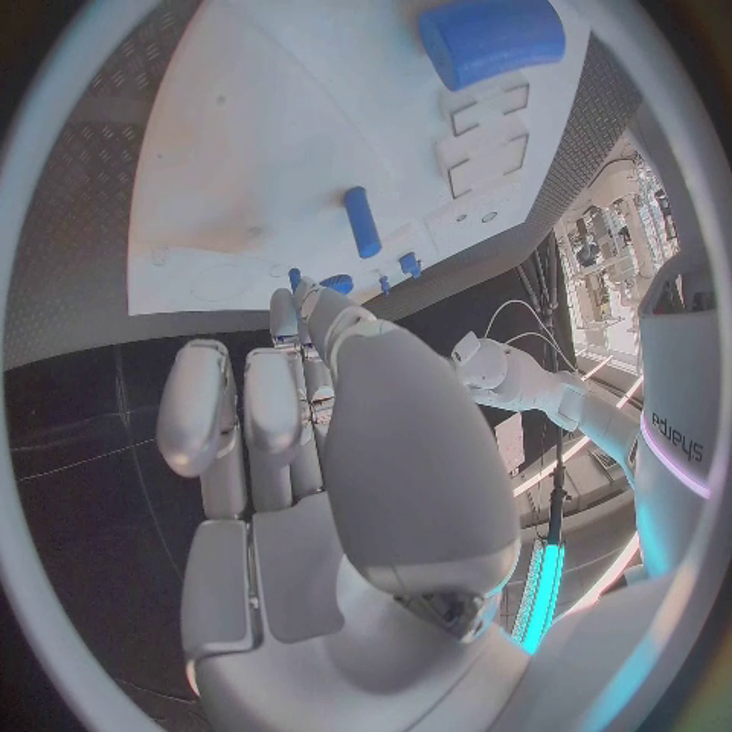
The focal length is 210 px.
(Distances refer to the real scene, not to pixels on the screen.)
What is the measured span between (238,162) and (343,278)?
0.205m

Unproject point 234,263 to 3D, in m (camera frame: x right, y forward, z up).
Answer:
(-0.115, 0.162, 0.076)

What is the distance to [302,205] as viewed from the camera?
12.4 cm

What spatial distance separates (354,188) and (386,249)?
0.121m

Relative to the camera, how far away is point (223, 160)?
0.070m

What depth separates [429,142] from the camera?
4.18 inches

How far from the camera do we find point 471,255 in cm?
36.0

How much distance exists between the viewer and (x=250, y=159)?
0.077m

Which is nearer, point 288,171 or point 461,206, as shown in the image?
point 288,171

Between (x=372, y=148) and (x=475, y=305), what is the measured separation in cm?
78.4

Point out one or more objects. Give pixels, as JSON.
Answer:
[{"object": "block", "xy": [491, 37]}]

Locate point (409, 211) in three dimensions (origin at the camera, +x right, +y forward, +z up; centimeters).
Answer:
(5.1, 17.7, 12.1)

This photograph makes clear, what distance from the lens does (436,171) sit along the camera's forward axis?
0.134 metres

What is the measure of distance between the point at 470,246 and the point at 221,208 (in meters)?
0.363

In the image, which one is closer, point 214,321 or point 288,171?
point 288,171

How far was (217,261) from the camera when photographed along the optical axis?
0.150m

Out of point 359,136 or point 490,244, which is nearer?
point 359,136

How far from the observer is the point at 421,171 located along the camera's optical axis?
0.131 metres
